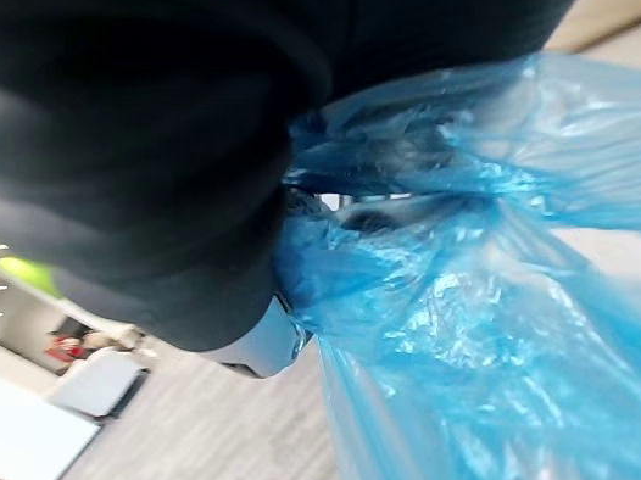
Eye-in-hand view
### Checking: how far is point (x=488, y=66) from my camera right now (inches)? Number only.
4.1

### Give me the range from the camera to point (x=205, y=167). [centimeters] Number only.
5.3

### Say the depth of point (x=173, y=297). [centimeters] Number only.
6.9

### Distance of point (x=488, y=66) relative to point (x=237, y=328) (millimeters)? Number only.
97

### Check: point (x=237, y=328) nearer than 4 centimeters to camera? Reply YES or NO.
NO

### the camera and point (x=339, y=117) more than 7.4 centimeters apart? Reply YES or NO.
YES

